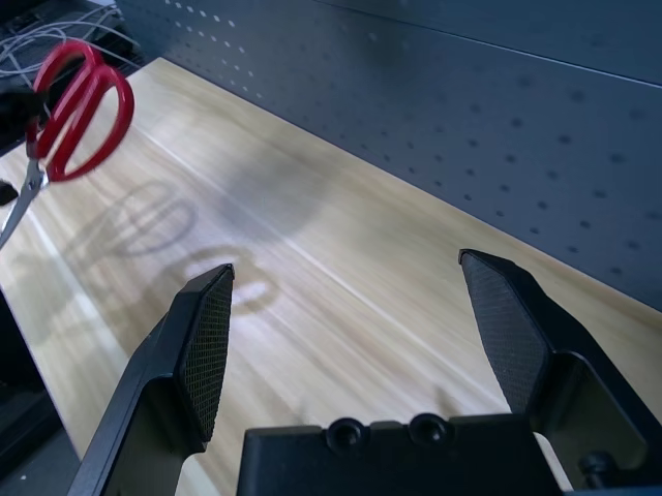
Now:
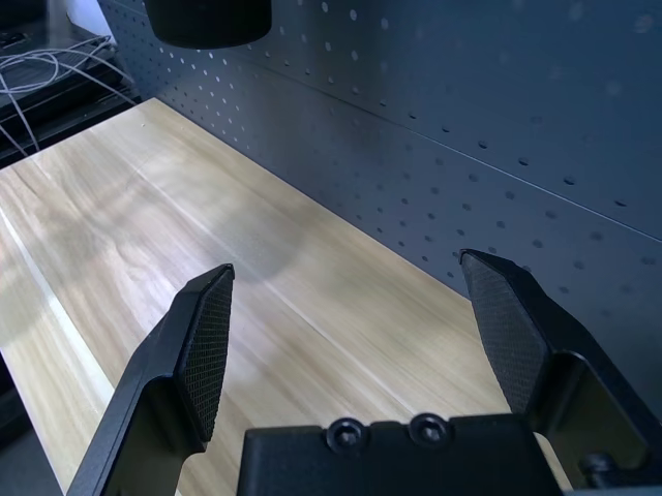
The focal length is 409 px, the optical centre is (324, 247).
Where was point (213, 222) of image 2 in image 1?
[228, 181]
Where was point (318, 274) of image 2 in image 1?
[344, 226]
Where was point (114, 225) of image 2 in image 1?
[126, 195]
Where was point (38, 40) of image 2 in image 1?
[49, 19]
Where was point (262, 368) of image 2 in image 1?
[287, 334]
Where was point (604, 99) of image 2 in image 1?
out of view
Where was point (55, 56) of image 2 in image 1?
[63, 30]
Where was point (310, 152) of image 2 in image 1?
[325, 87]
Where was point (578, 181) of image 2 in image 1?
out of view
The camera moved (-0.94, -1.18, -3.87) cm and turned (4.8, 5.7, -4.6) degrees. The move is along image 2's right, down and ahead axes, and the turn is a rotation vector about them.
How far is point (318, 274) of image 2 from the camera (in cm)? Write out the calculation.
Same point in image 1: (344, 226)
Lens distortion: small
Without the rotation = (344, 226) rotated by (-4.8, -5.7, 4.6) degrees = (304, 260)
Parallax in x = 304 − 318 = -14 px
Pixels from centre = 304 − 324 = -20 px
Depth = (focal length × move right − pixels from centre × move ahead) / parallax = (409 × (-0.94) − (-20) × (-3.87)) / (-14) = (-384.46 − 77.4) / (-14) = -461.86 / (-14) = 33.0 cm
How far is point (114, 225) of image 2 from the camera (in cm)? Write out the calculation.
Same point in image 1: (126, 195)
Lens distortion: small
Without the rotation = (126, 195) rotated by (-4.8, -5.7, 4.6) degrees = (79, 210)
Parallax in x = 79 − 114 = -35 px
Pixels from centre = 79 − 324 = -245 px
Depth = (focal length × move right − pixels from centre × move ahead) / parallax = (409 × (-0.94) − (-245) × (-3.87)) / (-35) = (-384.46 − 948.15) / (-35) = -1332.61 / (-35) = 38.1 cm
